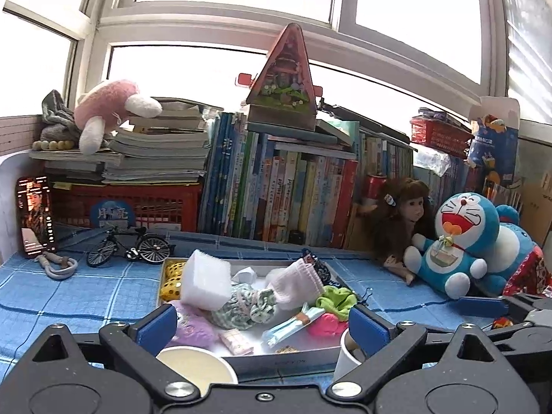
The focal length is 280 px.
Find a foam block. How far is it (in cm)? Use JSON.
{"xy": [206, 287], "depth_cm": 33.9}
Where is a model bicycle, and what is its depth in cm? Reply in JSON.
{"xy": [151, 248], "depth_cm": 53.4}
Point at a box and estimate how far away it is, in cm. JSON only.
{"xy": [316, 353], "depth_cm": 31.3}
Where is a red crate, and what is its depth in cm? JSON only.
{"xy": [155, 203], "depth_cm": 56.4}
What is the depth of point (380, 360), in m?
0.071
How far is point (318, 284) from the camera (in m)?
0.396
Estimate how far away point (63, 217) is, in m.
0.523
